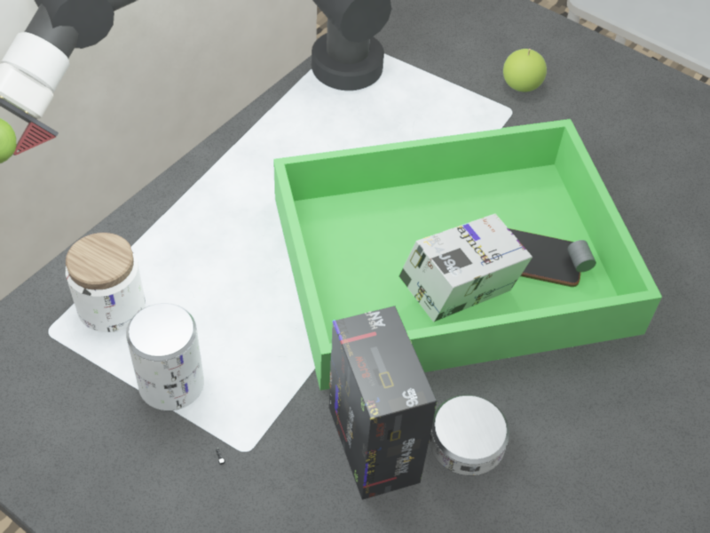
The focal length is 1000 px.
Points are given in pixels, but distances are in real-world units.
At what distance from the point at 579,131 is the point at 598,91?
3.77 inches

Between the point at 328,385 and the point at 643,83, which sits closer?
the point at 328,385

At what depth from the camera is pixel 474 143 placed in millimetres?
1306

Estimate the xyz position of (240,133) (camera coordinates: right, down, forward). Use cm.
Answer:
(-16.0, -18.5, 139.5)

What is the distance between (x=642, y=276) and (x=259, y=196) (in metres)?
0.499

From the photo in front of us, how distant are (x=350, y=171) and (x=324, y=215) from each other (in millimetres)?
67

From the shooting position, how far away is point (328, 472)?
1.079 m

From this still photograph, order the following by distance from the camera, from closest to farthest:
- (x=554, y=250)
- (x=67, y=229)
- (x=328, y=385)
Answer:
(x=328, y=385) → (x=554, y=250) → (x=67, y=229)

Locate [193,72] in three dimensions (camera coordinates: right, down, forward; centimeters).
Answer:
(-28.2, -33.8, 174.0)

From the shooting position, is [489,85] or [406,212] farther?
[489,85]

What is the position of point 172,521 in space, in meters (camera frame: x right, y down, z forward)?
(-0.189, 0.265, 1.036)

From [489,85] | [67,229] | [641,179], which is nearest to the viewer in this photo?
[641,179]

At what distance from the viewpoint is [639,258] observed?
46.61 inches

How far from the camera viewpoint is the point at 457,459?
1059 millimetres

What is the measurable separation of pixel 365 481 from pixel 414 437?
83mm

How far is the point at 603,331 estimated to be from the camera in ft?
3.878

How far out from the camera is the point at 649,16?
7.194ft

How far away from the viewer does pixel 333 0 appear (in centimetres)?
135.6

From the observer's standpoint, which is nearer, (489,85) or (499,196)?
(499,196)

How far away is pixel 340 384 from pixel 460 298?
205mm

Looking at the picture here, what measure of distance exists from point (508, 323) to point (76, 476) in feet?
1.635

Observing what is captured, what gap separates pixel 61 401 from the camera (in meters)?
1.120

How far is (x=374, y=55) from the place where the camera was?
4.774 ft
